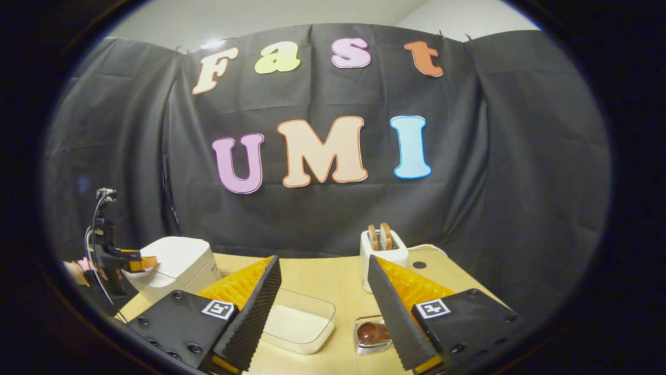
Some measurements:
Query: Distance, the surface at <407, 208> to the surface at <277, 124> (mm)? Reply in plain English.
Result: Roughly 696 mm.
Query: How far apart, point to point, are the surface at <320, 152> and the surface at <408, 263> (mm)? Reply in plain English.
Result: approx 623 mm
Query: what is distance of the surface at <298, 148> to the camera
In mm, please. Reply in plain English.
Result: I'd say 775 mm.
Query: What depth would a depth sensor at the camera report for the surface at <277, 124> (mm)? Reply in plain English.
Result: Roughly 756 mm from the viewpoint.
Query: How far does the camera sit from the surface at <415, 313> (mm)? Reply in plain English.
Result: It's 65 mm away.
Query: Which is nearest the camera out of the surface at <408, 263> and the surface at <320, 152>? Reply in plain English.
Result: The surface at <408, 263> is closer.
